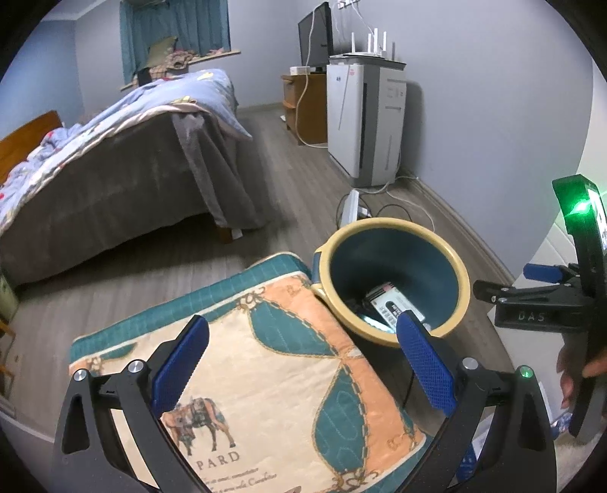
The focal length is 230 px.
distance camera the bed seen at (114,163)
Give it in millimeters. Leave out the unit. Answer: 504
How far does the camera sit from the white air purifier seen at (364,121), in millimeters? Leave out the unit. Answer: 815
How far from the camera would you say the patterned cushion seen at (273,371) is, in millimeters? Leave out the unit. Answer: 274
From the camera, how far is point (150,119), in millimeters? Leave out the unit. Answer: 481
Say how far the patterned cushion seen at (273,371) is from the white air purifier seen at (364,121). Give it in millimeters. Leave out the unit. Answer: 911
